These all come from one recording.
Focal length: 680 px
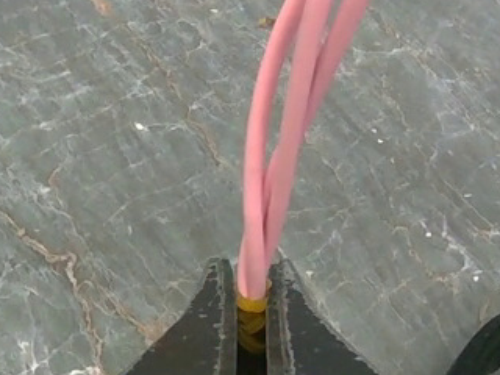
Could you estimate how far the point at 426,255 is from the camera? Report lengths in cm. 32.9
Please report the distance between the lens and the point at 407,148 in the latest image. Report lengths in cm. 37.2
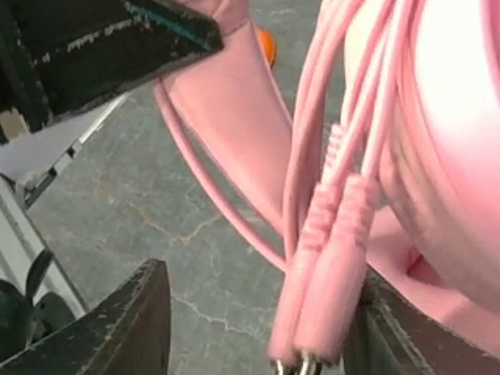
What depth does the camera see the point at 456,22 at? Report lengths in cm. 12.2
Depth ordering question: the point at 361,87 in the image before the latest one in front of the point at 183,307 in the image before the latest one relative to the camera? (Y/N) N
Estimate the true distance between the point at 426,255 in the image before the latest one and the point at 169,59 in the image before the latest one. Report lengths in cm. 16.5
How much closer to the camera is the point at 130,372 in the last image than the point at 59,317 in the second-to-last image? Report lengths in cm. 15.4
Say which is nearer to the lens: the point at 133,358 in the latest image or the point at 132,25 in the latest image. point at 133,358 in the latest image
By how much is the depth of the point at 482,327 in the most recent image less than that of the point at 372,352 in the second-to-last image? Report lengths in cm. 13.7
